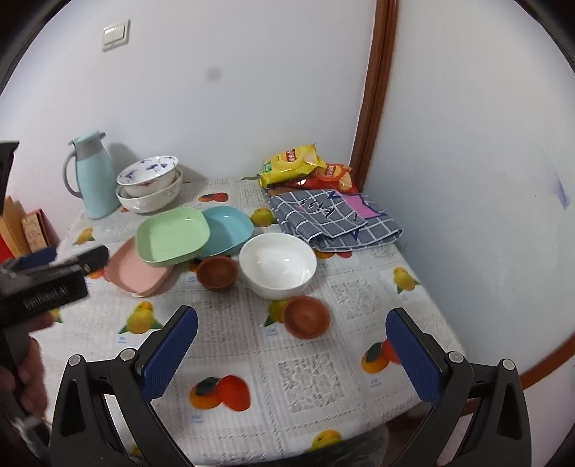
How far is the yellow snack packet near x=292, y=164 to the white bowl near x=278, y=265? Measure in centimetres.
I get 30.4 cm.
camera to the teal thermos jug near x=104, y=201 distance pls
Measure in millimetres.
Its depth is about 444 mm.
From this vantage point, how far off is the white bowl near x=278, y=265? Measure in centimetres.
It's 39.4 cm away.
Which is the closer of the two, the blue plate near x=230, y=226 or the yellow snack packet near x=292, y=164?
Pretty sure it's the blue plate.
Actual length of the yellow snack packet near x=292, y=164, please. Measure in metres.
Looks like 0.164 m.
